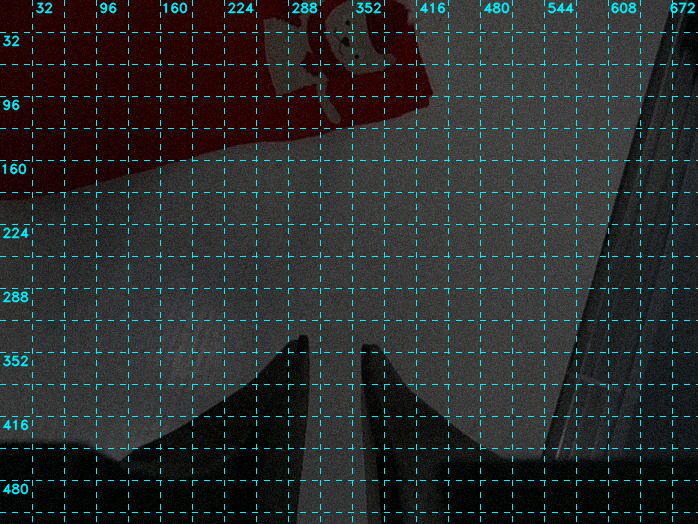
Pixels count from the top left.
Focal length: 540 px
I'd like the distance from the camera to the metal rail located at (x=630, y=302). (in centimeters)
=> 45
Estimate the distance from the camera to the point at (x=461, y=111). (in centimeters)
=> 34
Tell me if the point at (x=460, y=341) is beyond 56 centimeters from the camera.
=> No
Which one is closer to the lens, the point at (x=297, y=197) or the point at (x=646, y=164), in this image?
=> point at (x=297, y=197)
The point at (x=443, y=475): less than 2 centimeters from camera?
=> No
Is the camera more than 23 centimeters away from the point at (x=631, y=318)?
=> Yes
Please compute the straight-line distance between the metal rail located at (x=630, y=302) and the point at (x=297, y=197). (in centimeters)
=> 33
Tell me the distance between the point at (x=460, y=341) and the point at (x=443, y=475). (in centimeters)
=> 33
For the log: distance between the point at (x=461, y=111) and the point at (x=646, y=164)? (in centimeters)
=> 21
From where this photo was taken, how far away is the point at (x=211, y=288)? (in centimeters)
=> 26
